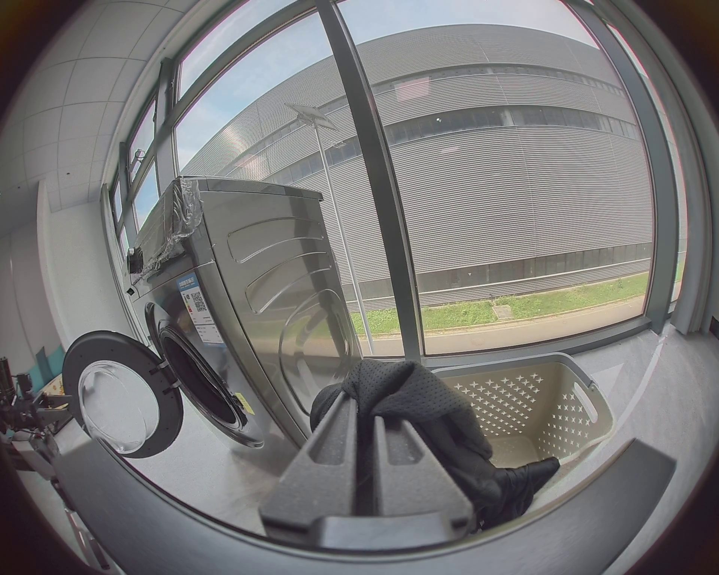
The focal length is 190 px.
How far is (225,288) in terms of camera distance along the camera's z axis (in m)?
0.23

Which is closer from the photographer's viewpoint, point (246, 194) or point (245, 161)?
point (246, 194)

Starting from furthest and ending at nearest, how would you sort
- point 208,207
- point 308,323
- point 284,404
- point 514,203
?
point 514,203, point 308,323, point 284,404, point 208,207

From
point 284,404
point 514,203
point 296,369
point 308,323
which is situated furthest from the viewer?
point 514,203

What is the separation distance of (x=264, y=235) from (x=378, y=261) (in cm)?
54.5

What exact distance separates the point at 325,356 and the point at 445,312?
0.59 metres

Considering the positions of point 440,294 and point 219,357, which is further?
point 440,294

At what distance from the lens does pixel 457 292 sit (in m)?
0.77

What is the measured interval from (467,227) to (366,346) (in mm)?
735

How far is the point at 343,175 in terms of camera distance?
0.71 metres

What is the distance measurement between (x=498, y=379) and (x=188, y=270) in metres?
0.65

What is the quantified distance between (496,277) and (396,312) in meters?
0.45

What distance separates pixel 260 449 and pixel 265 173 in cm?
111.1

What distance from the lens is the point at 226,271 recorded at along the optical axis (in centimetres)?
23.9

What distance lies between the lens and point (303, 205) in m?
0.44

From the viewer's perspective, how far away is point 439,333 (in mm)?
858

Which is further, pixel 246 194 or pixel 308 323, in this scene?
pixel 308 323

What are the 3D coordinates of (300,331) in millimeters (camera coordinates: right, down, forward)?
(-118, 88, 376)

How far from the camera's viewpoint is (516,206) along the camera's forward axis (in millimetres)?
577

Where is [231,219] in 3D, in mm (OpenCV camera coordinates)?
(-191, -102, 252)

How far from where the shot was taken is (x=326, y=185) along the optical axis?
75.3 centimetres

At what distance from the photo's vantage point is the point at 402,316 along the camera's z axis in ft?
2.39

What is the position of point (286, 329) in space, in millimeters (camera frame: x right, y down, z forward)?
(-133, 76, 340)
